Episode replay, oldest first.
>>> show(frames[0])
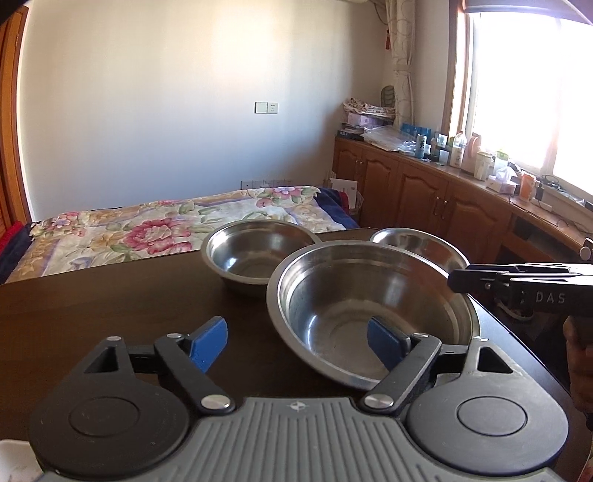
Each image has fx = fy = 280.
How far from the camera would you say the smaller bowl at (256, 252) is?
33.4cm
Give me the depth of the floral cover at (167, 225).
99.2cm
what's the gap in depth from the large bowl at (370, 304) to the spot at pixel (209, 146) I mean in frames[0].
150.8cm
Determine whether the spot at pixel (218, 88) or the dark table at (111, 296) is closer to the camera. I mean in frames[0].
the dark table at (111, 296)
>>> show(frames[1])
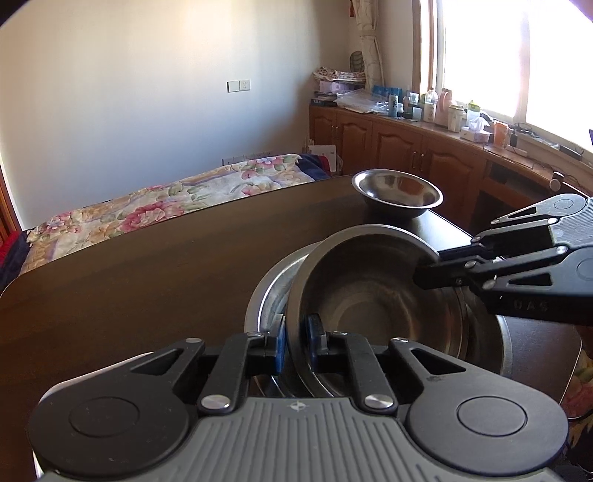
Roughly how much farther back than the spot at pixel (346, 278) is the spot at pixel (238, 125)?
170.2cm
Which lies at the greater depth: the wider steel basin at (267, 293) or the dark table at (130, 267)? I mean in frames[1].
the dark table
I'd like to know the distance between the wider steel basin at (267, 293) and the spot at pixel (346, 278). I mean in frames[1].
5.5cm
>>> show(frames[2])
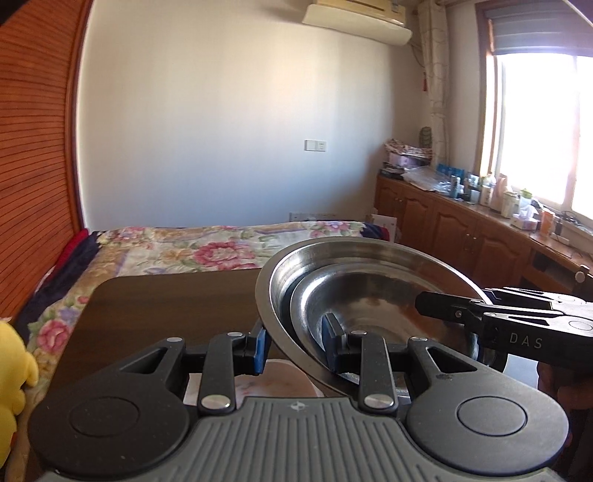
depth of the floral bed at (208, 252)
115.9cm
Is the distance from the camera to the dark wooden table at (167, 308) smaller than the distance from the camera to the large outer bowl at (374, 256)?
no
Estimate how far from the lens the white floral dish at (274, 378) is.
26.4cm
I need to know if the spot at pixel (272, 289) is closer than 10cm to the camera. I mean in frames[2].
no
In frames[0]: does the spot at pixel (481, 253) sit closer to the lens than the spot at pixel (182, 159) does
yes
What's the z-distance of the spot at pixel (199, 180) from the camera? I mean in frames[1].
120.6cm
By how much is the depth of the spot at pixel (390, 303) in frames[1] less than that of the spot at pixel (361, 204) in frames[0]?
175.4cm
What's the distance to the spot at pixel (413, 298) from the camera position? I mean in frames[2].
20.1cm
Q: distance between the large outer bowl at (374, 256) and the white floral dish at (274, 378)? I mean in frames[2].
15.9cm
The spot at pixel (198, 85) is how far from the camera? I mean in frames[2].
164.9cm
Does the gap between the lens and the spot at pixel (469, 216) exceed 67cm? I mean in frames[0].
yes
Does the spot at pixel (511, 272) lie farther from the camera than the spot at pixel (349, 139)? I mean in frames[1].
no
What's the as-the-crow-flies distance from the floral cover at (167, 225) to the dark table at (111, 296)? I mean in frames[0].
81.5cm
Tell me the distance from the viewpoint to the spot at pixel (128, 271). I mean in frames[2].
91.4cm
